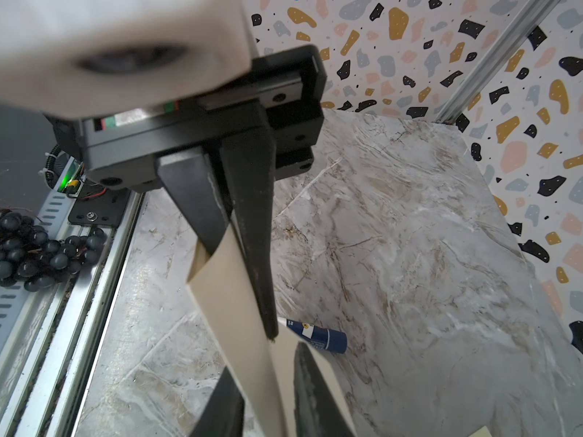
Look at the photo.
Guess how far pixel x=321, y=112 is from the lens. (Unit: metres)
~0.114m

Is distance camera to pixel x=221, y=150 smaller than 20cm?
Yes

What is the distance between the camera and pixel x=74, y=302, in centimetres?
~29.8cm

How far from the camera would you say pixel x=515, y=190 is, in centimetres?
~56.4cm

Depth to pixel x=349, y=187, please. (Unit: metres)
~0.500m

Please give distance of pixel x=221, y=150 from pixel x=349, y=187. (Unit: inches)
~17.1in

